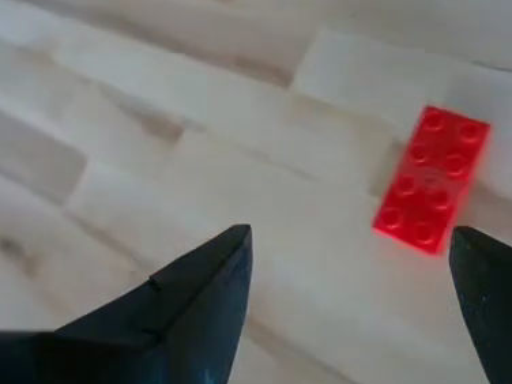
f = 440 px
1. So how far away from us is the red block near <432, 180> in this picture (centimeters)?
~19.6 centimeters.
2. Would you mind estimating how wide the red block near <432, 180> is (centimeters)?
~3.2 centimeters.
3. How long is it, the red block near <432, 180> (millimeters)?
~63 millimeters.
